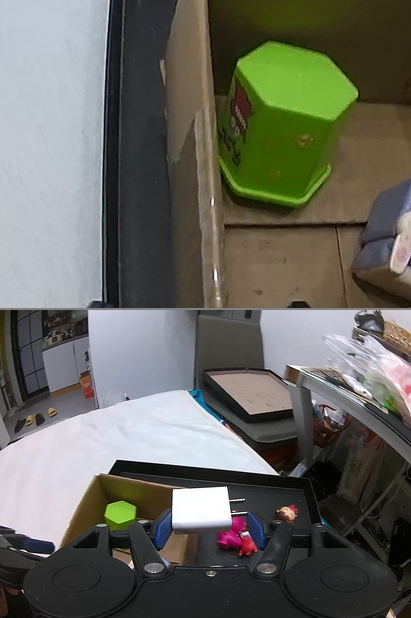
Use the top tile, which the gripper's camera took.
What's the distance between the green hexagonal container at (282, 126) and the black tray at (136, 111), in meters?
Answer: 0.093 m or so.
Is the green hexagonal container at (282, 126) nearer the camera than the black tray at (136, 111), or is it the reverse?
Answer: Going with the green hexagonal container.
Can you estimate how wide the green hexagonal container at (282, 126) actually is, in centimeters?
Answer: About 4.8 cm across.
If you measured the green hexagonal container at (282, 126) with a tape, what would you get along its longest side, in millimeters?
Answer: Around 72 mm long.
